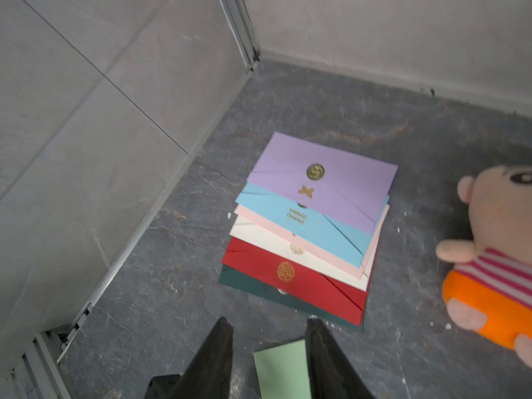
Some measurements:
(1) In the direction the fingers point, how far is the green envelope near [233, 279] ahead of the jaws?
A. 5 inches B. 13 inches C. 8 inches
Solution: C.
(2) Along the approach direction, how far must the gripper still advance to reach the gold seal near [284, 269]?
A. 13 inches B. 8 inches
Solution: B.
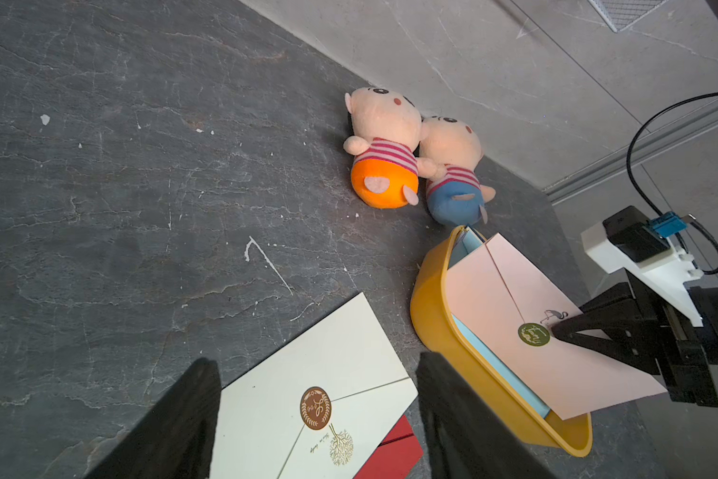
(3) In the direction the fingers point, how far is the mustard storage box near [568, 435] ahead of the jaws?
A. 26 inches B. 56 inches C. 12 inches D. 6 inches
Solution: D.
(4) Along the approach direction, how far must the gripper still advance to reach the brown round seal near [315, 401]?
A. 3 inches B. 7 inches C. 4 inches D. 11 inches
Solution: C.
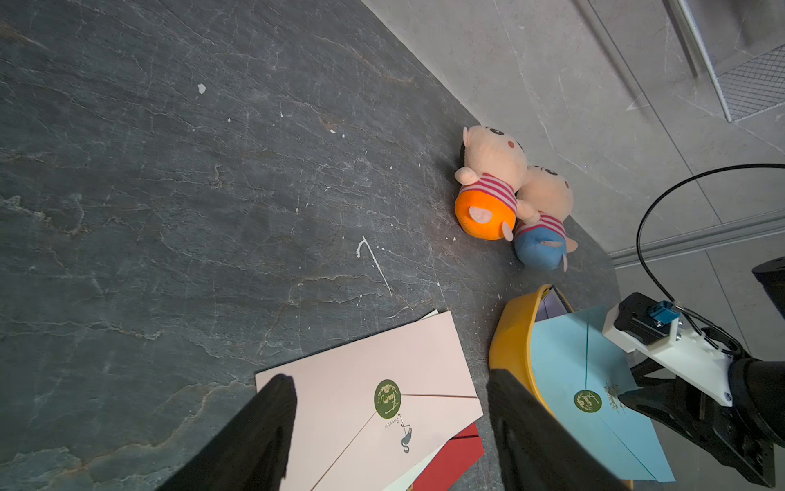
(5) In the direction the fingers point, how far is the light blue envelope ahead of the jaws?
A. 7 inches B. 11 inches C. 4 inches D. 2 inches
Solution: A.
(6) Along the approach direction, how far must the gripper still advance to reach the green round seal near [388, 393]?
A. 4 inches B. 3 inches C. 2 inches D. 7 inches
Solution: A.
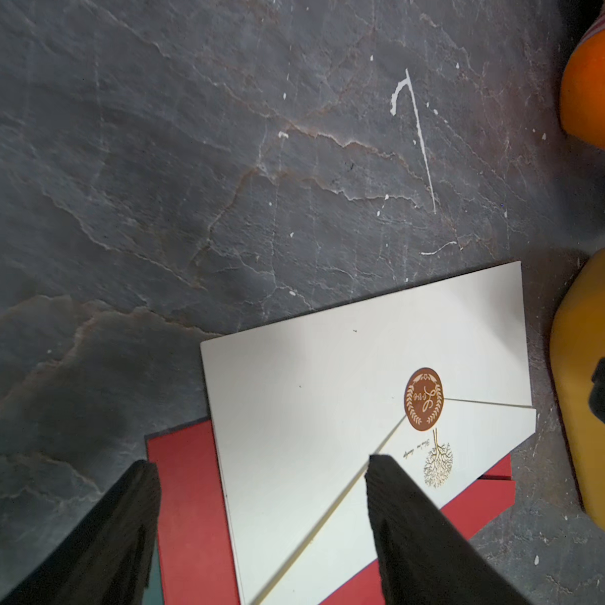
(7) In the direction the fingers point, how far is the brown round seal ahead of the jaws?
A. 5 inches B. 3 inches
Solution: B.
